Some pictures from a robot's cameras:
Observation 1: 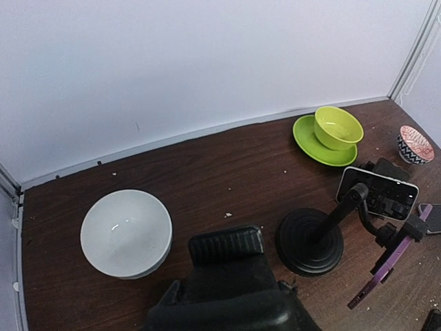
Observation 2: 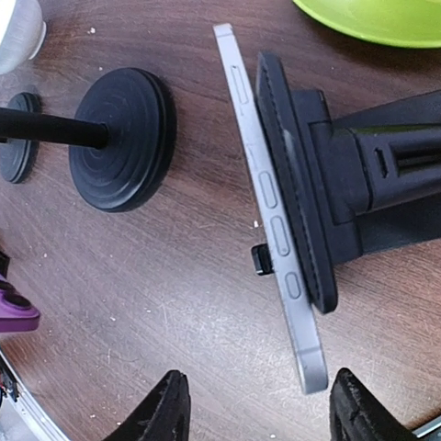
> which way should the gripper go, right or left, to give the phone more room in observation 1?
left
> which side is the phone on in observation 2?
right
